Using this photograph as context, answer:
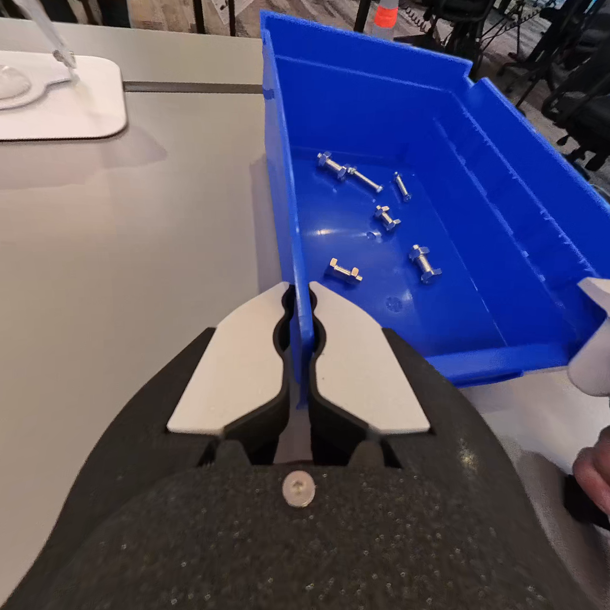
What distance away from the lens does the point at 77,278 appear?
19.4 centimetres

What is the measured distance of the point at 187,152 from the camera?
28.2cm

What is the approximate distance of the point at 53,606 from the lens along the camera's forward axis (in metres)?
0.04

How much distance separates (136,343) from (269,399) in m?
0.15

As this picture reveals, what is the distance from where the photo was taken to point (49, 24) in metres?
0.24

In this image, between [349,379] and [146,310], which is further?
[146,310]

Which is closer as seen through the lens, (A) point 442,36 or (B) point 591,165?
(B) point 591,165

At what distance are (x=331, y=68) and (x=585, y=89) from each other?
191.8cm

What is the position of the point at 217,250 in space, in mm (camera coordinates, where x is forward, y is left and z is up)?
(228, 76, 47)

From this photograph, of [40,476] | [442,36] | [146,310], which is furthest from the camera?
[442,36]

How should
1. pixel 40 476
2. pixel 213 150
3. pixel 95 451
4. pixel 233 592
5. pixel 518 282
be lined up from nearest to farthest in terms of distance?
pixel 233 592 → pixel 95 451 → pixel 40 476 → pixel 518 282 → pixel 213 150

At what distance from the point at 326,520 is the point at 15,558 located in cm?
17.9

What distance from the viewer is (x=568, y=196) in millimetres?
188

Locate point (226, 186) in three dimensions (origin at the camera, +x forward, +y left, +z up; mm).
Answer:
(267, 80, 119)

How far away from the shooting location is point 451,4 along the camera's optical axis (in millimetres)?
1924

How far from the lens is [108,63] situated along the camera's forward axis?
0.33m

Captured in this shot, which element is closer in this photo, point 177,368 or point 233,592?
point 233,592

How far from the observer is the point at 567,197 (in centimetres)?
18.9

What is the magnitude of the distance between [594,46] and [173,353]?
12.294 ft

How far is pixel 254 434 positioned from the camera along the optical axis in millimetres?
68

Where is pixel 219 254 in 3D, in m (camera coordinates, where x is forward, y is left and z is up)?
(0.226, 0.074, 0.043)

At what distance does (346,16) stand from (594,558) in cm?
407.7
